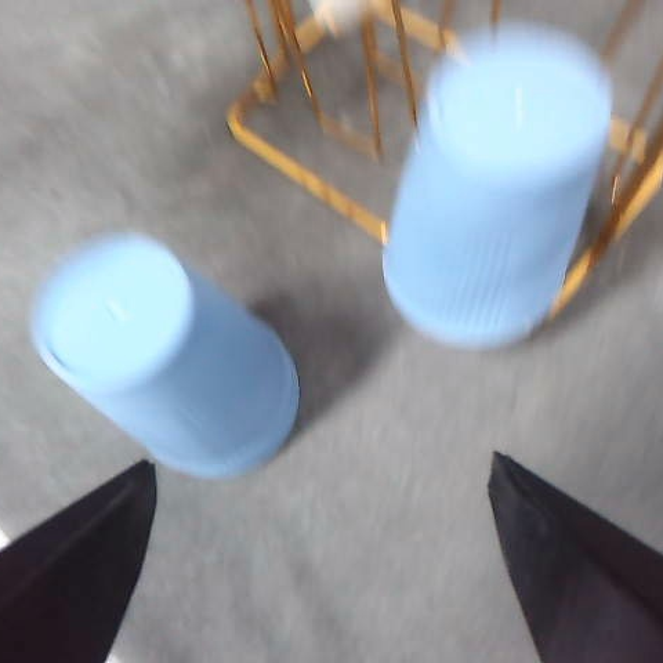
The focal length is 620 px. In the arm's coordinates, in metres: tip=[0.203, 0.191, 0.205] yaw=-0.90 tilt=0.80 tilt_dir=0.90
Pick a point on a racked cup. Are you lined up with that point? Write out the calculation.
Racked cup: pixel (499, 181)
Spot straight below the gripper: (410, 547)
Gap right in the picture ≈ 0.044 m
Gap up in the picture ≈ 0.097 m
Picture right, in the arm's axes = (cos(yaw), sin(yaw)) = (cos(-0.90), sin(-0.90)) = (0.622, -0.783)
Picture up, in the arm's axes = (-sin(yaw), cos(yaw)) = (0.783, 0.622)
Move = gap right × picture right + gap up × picture up = 0.044 × (0.622, -0.783) + 0.097 × (0.783, 0.622) = (0.103, 0.026) m
Goal = tip + move = (0.203, 0.191) + (0.103, 0.026) = (0.306, 0.217) m
Length of the move = √(0.103² + 0.026²) = 0.106 m
Lined up (within 0.02 m)? 0.106 ≥ 0.02, so no
